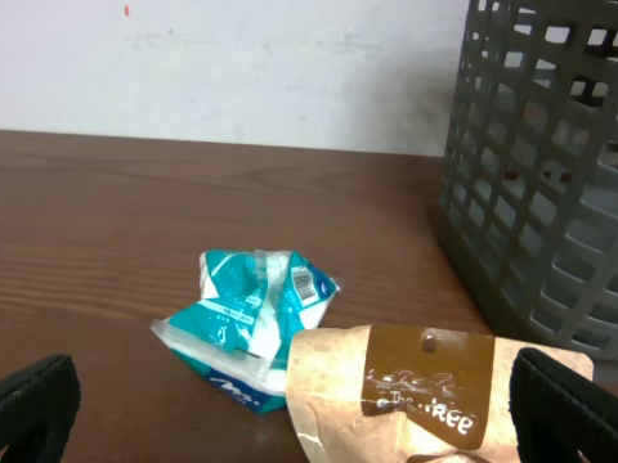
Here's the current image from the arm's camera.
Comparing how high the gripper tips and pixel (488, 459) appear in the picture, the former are higher.
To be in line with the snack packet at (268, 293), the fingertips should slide 4 millimetres left.
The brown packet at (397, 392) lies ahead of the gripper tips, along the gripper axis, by 95 millimetres.
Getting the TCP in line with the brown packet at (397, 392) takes 67 millimetres right and 106 millimetres down.
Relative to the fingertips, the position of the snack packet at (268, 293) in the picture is higher.
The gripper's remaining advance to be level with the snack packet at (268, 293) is 155 millimetres.
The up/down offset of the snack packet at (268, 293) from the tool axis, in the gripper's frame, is 83 millimetres down.
